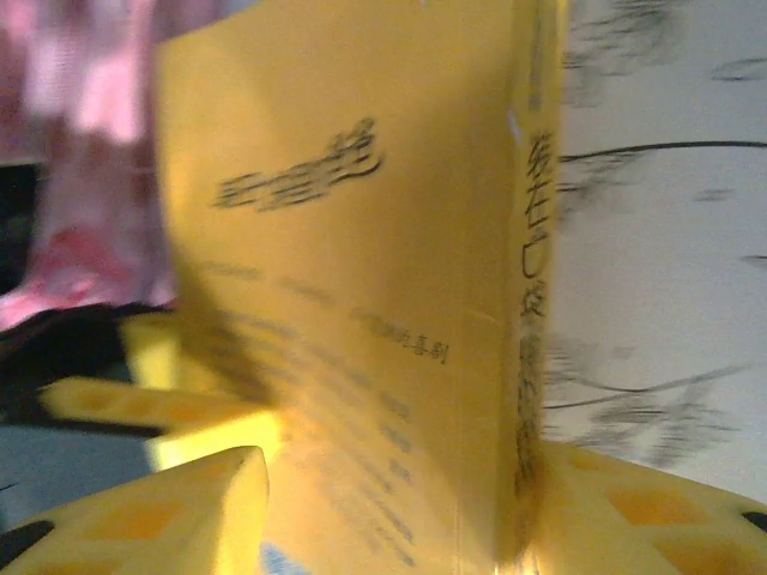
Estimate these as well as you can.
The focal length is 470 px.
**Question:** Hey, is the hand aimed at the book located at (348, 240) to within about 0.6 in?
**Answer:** no

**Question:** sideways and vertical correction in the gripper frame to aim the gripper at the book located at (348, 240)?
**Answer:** left 0.4 in, up 1.2 in

